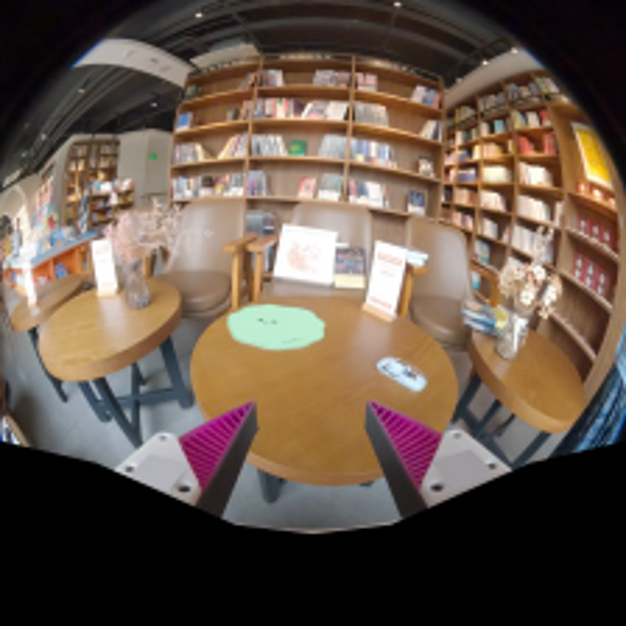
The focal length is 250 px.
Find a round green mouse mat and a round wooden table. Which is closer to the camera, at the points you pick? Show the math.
Round green mouse mat: at (275, 328), depth ≈ 61.2 cm
Round wooden table: at (314, 398), depth ≈ 41.4 cm
Compare the depths: 41.4 < 61.2
Closer: round wooden table
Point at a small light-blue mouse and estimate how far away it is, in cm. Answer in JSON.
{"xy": [403, 373], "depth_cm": 46.9}
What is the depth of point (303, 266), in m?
1.222
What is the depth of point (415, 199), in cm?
199.5
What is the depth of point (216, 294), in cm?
102.4
